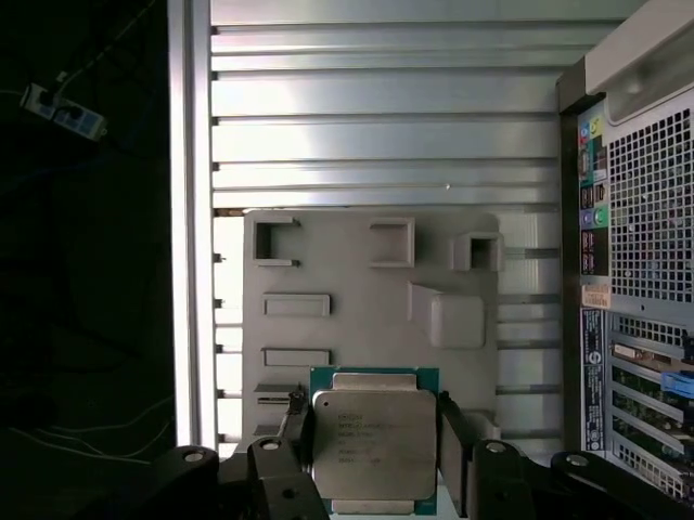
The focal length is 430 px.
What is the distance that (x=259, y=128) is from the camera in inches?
14.70

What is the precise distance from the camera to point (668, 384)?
248 mm

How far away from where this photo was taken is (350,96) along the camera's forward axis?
1.219 feet

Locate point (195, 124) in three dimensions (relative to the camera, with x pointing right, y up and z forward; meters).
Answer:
(-0.131, 0.127, 0.375)

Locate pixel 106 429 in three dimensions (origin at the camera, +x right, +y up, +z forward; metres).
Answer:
(-0.677, -0.459, 1.210)

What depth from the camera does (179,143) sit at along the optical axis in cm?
37.3

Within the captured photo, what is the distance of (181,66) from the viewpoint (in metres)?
0.372

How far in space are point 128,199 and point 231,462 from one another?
4.102ft

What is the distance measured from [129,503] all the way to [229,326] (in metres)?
0.300

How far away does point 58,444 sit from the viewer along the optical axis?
1.213 m

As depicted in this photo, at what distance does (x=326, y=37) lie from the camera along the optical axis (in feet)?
1.219

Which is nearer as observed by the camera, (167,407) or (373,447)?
(373,447)

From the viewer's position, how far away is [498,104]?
0.369 metres

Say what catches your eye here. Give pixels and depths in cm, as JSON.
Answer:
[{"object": "cpu", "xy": [375, 449], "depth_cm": 14.3}, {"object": "grey plate", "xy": [358, 260], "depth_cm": 36.6}]

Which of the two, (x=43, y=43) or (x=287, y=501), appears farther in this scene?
(x=43, y=43)

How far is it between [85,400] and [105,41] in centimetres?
101.3

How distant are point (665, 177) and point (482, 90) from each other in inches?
6.50

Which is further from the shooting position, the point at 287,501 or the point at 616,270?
the point at 616,270
